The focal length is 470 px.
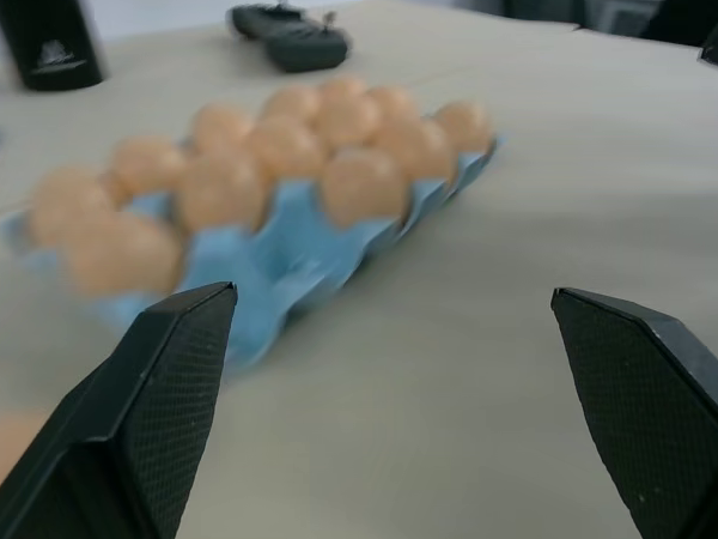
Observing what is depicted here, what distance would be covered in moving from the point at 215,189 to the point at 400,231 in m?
0.085

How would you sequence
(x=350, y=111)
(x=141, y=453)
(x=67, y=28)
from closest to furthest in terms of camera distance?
(x=141, y=453) → (x=350, y=111) → (x=67, y=28)

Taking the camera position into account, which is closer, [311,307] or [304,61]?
[311,307]

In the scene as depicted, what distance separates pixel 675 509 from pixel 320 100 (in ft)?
0.886

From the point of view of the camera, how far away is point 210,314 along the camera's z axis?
88 millimetres

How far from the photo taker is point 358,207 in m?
0.212

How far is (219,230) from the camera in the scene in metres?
0.191

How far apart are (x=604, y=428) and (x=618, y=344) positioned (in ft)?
0.052

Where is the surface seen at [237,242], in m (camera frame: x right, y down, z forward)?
(-0.049, -0.011, 0.191)

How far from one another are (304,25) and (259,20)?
0.173 feet

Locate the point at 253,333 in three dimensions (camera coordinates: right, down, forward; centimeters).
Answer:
(-3.8, 2.3, 17.1)

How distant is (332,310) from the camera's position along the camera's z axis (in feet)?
0.677

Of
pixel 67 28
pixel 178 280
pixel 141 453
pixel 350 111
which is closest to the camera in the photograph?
pixel 141 453

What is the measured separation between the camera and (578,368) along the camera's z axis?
0.092m

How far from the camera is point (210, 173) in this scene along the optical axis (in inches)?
7.85

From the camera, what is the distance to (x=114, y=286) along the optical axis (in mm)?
172

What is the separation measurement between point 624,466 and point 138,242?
16.6 cm

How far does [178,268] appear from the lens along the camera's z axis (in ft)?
0.611

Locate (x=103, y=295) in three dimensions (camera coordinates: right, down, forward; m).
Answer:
(-0.093, 0.009, 0.170)

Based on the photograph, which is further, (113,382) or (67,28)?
(67,28)

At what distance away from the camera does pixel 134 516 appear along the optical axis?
0.204 feet

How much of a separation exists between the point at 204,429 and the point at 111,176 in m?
0.167

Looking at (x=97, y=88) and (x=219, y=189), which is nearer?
(x=219, y=189)
